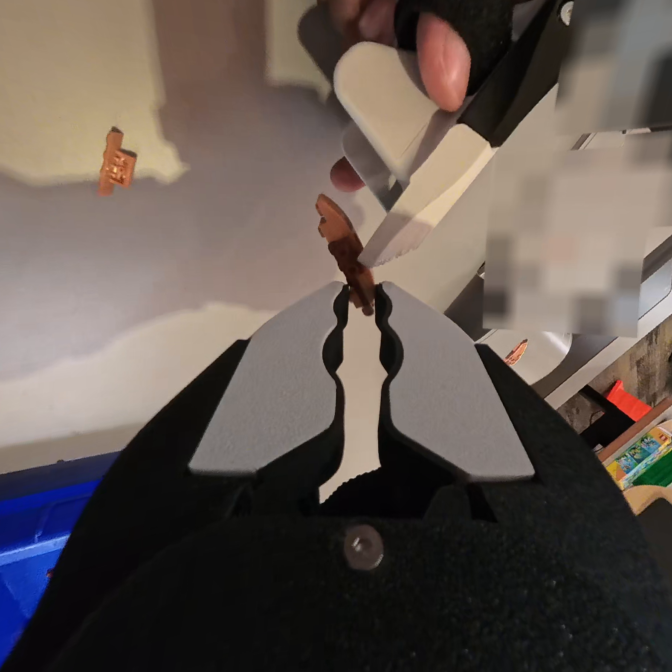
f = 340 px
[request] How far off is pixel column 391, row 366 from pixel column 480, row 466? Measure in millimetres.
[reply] About 42 millimetres apart.
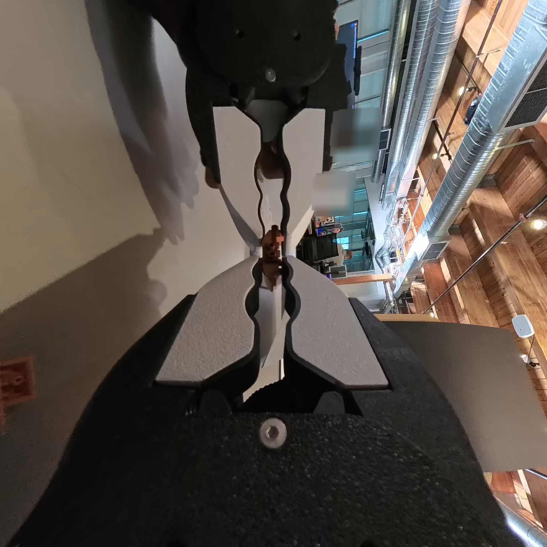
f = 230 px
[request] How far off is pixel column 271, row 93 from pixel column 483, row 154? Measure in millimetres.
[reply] About 3545 millimetres apart.
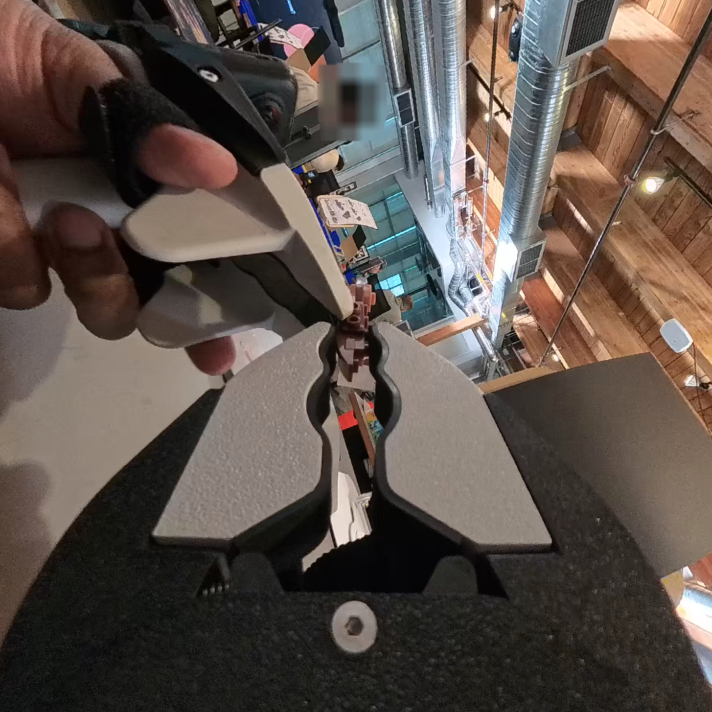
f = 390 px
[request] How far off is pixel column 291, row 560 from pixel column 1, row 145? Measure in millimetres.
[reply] About 151 millimetres apart.
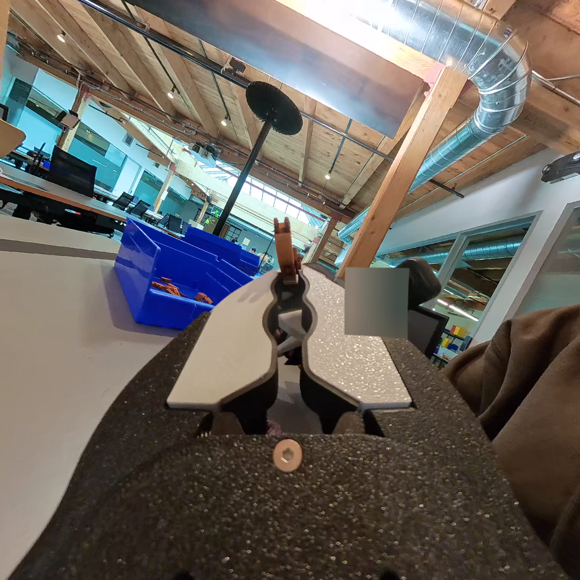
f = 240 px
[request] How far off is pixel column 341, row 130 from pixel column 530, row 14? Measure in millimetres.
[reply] About 2392 millimetres apart.
